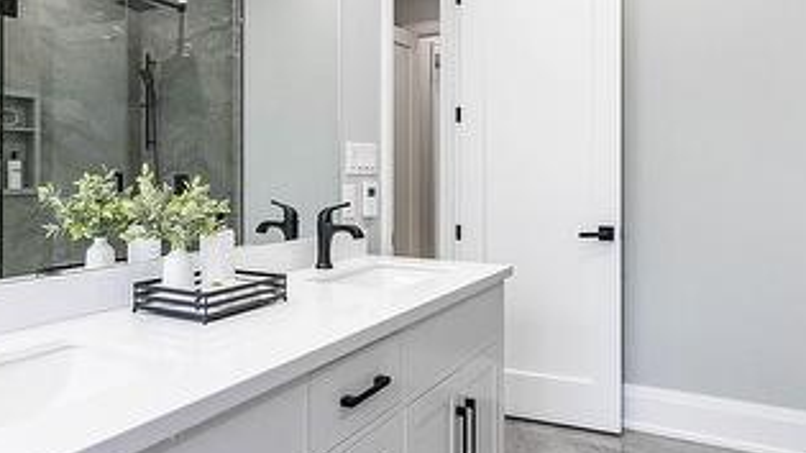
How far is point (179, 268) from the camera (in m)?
1.391
